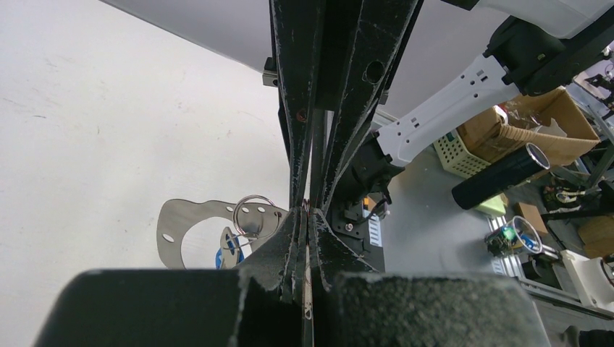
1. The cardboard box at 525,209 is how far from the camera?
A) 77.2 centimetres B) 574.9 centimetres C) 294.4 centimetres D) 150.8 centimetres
C)
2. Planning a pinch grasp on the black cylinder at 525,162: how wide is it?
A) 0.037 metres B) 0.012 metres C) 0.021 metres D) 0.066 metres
D)
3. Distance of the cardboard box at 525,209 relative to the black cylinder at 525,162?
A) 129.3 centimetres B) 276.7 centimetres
B)
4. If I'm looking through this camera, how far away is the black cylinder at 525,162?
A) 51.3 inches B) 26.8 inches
B)
